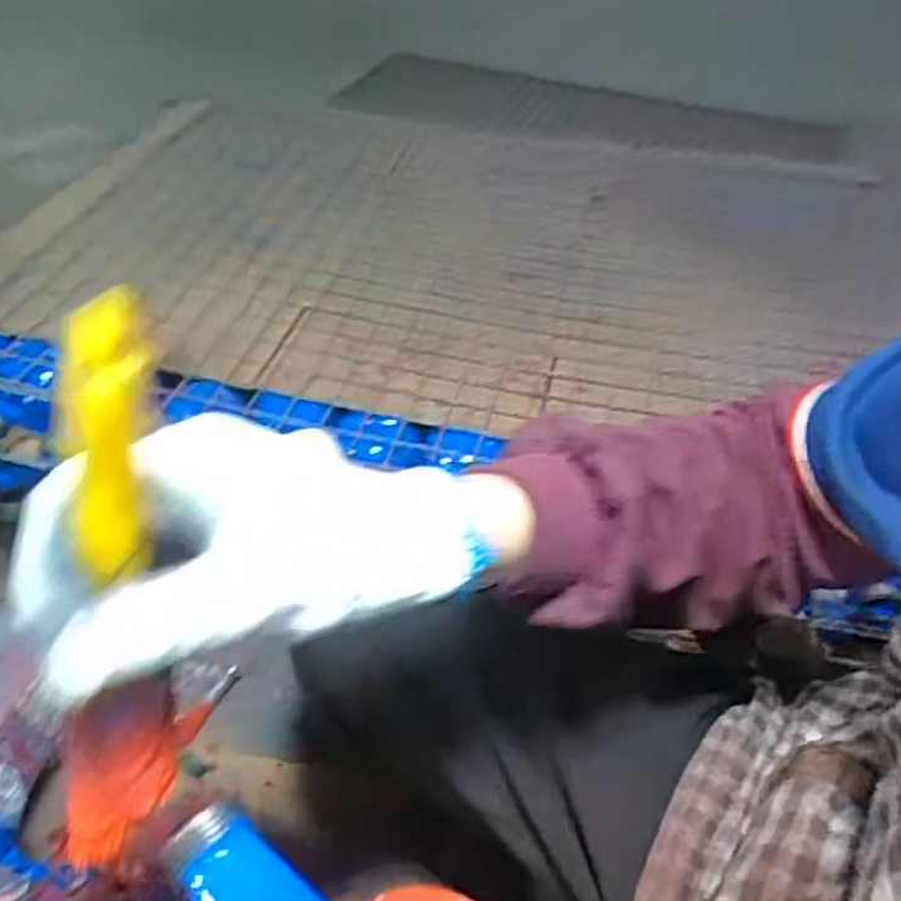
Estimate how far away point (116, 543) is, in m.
0.209
